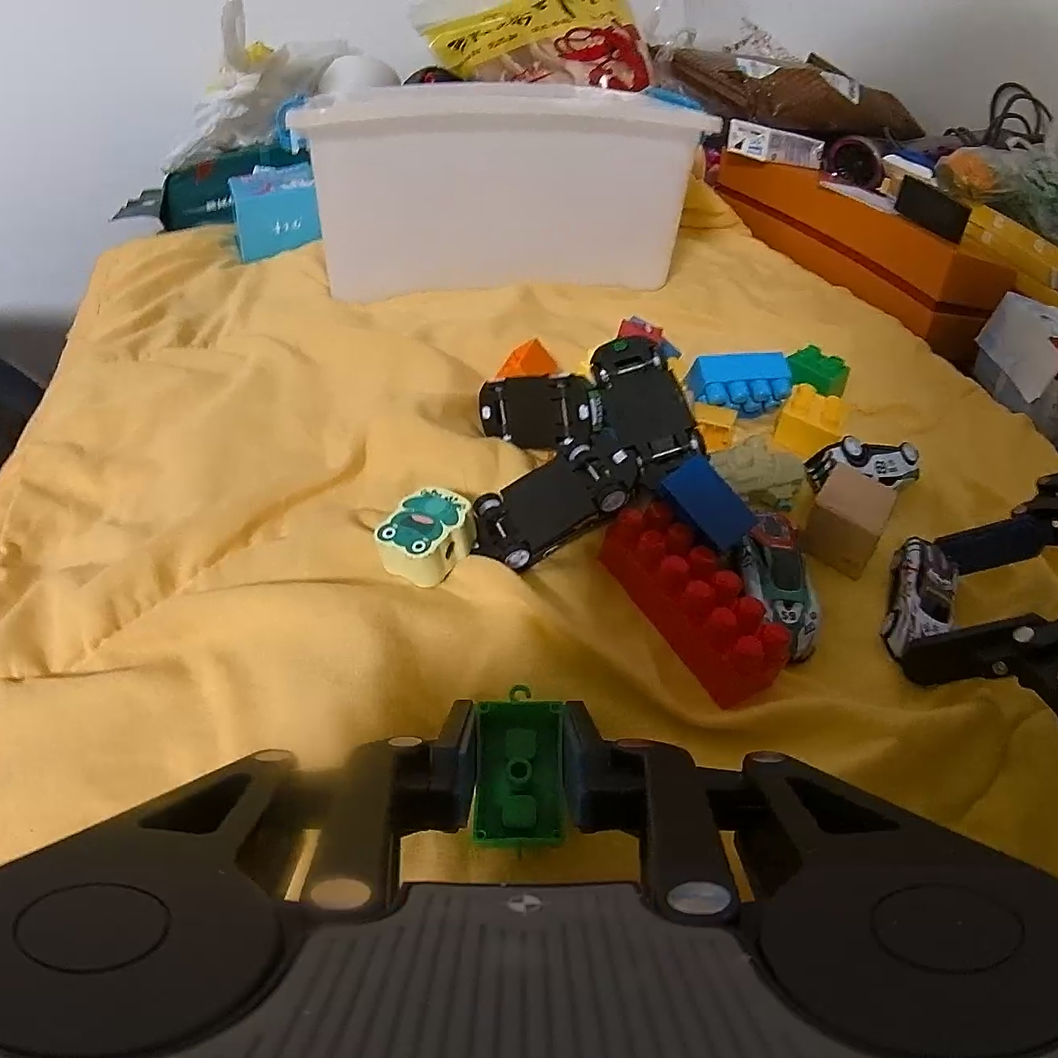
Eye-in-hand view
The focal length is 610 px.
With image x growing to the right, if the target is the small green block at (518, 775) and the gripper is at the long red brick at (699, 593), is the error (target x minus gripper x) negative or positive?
negative
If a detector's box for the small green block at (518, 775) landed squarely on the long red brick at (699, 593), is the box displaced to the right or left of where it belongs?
right
